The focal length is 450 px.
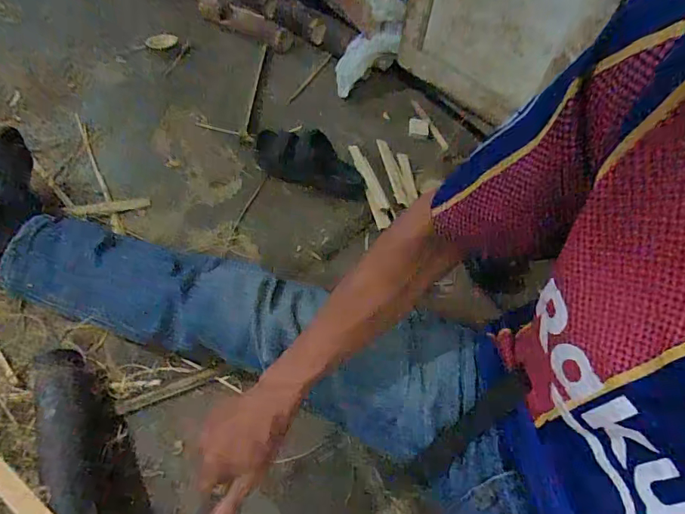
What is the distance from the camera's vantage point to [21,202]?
2.366 feet

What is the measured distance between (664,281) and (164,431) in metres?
0.593

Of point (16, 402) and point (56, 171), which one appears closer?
point (16, 402)

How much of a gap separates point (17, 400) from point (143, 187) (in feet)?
1.883

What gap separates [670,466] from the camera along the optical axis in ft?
0.831

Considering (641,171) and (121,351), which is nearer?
(641,171)

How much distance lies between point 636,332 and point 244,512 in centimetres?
50.5

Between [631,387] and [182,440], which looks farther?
[182,440]

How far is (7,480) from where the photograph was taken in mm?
468

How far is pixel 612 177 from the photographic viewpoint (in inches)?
9.36

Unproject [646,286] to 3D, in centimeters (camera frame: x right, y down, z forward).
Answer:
(15.4, 1.5, 24.0)

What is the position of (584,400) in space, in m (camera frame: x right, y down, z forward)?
(0.149, 0.089, 0.289)

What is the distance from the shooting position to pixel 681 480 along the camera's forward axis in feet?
0.817

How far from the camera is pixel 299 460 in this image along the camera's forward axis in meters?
0.607

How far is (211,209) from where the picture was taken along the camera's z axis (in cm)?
91.1

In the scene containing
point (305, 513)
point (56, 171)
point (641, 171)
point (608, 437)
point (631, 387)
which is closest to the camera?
point (641, 171)

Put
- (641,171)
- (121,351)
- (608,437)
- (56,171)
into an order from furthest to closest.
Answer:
1. (56,171)
2. (121,351)
3. (608,437)
4. (641,171)

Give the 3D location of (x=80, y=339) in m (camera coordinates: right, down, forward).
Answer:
(-0.397, 0.125, 0.652)

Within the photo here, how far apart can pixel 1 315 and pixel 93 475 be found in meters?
0.311

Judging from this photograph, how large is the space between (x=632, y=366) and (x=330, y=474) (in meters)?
0.457

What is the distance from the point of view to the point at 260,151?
3.132 ft

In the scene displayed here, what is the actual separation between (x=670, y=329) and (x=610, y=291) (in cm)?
3.5

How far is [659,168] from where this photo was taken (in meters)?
0.220
